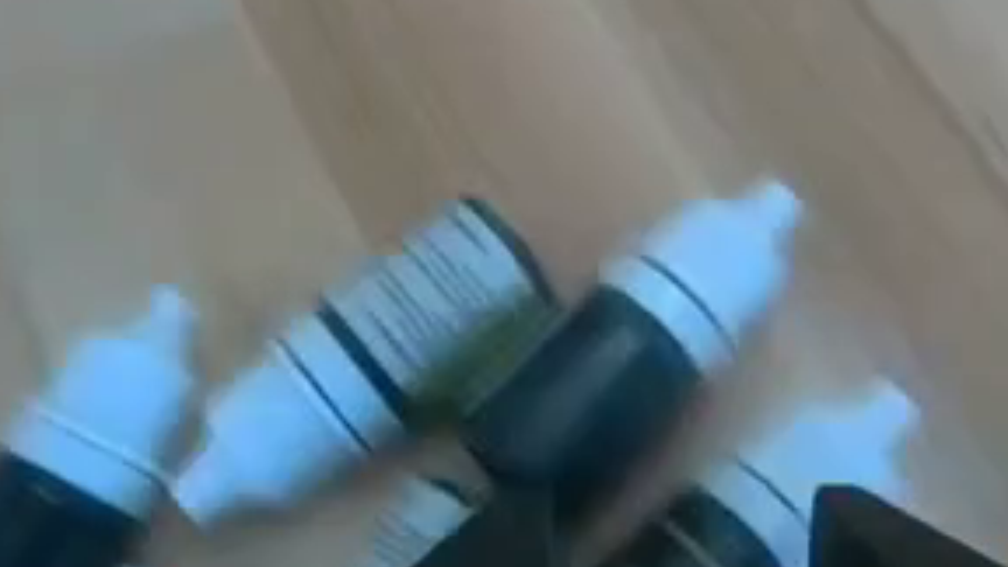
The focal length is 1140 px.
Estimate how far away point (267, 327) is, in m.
0.147
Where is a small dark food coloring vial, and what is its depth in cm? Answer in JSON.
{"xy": [36, 533], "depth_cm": 12.2}
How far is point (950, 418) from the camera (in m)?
0.139
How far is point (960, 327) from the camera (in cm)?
14.3
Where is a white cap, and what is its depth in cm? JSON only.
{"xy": [698, 274], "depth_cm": 13.0}
